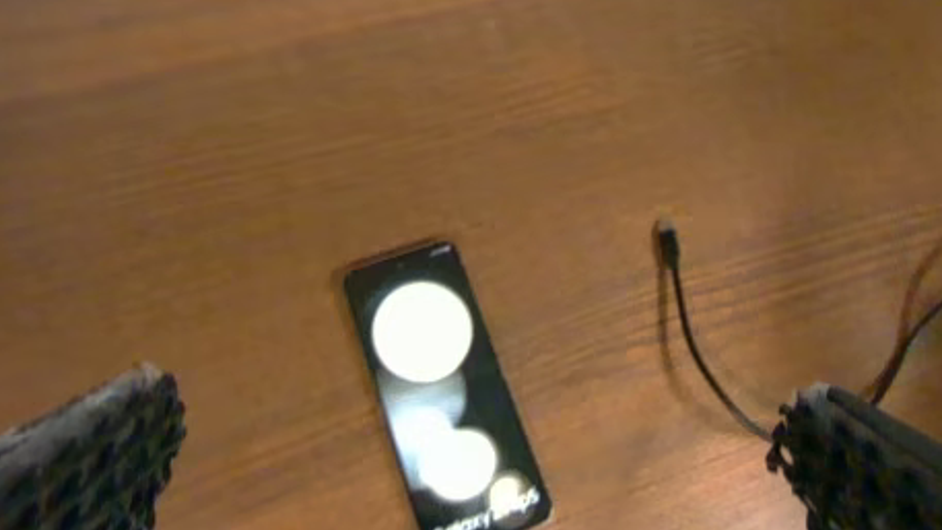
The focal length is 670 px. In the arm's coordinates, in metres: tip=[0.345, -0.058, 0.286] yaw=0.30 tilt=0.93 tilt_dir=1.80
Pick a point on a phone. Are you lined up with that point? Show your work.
Phone: at (475, 481)
Spot straight below the gripper: (437, 489)
Gap right in the picture ≈ 0.020 m
Gap up in the picture ≈ 0.003 m
Picture right, in the arm's axes = (cos(yaw), sin(yaw)) = (cos(0.30), sin(0.30)) = (0.955, 0.296)
Picture up, in the arm's axes = (-sin(yaw), cos(yaw)) = (-0.296, 0.955)
Move = gap right × picture right + gap up × picture up = 0.020 × (0.955, 0.296) + 0.003 × (-0.296, 0.955) = (0.018, 0.009) m
New position = tip + move = (0.345, -0.058) + (0.018, 0.009) = (0.363, -0.049) m
Length of the move = √(0.018² + 0.009²) = 0.02012 m
Lined up (within 0.02 m)? 0.02012 ≥ 0.02, so no
